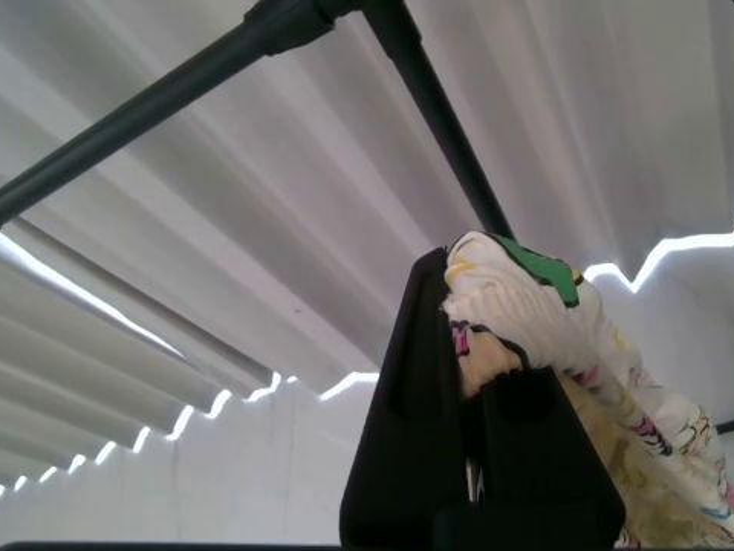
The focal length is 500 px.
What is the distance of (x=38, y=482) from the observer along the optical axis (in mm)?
2047

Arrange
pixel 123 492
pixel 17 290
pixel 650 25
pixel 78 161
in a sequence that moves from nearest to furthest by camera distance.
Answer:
pixel 78 161
pixel 650 25
pixel 17 290
pixel 123 492

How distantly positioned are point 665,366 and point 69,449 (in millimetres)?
2021

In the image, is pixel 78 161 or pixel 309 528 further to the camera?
pixel 309 528

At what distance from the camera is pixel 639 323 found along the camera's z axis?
1184 millimetres

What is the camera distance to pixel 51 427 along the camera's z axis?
5.903 feet

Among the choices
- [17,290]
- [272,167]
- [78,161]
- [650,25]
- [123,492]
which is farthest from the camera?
[123,492]

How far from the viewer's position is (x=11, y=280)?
127.8 centimetres

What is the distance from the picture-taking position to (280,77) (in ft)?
2.900

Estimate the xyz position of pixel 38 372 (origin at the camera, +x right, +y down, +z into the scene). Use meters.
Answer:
(-0.981, 0.293, 1.565)

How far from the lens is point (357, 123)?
963 mm

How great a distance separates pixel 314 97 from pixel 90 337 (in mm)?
1013

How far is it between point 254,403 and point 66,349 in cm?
57.0

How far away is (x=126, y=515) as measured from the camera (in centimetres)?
172.8

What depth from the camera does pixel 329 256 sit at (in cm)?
123.5

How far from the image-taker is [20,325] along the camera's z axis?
140.4cm

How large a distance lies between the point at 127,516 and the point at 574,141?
1791mm

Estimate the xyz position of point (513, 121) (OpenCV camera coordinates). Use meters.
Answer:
(0.292, -0.306, 0.972)

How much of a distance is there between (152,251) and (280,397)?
688mm

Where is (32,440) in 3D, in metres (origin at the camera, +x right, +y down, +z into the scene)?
(-1.182, 0.586, 1.849)

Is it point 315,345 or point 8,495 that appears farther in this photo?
point 8,495
